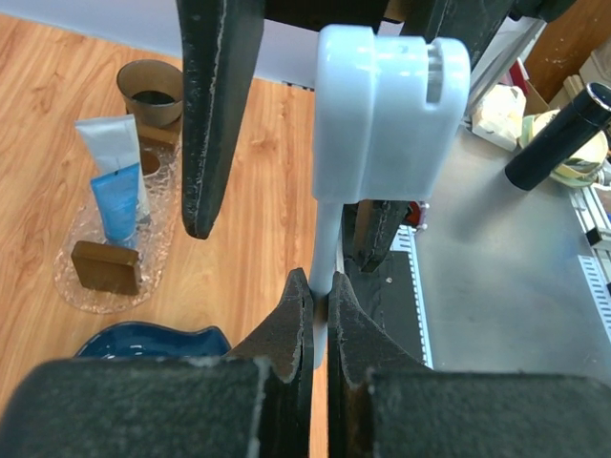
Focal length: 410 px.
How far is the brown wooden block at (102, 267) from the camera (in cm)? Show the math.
Physical span ≈ 6.3 cm
Edges: (73, 262), (139, 274)
Span in the image = sqrt((139 - 73)^2 + (274 - 262)^2) = 67 px
Distance = focal length * physical span / span in the image = 410 * 6.3 / 67 = 38.6 cm
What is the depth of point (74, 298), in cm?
45.2
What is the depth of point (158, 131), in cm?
50.6
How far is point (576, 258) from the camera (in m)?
0.741
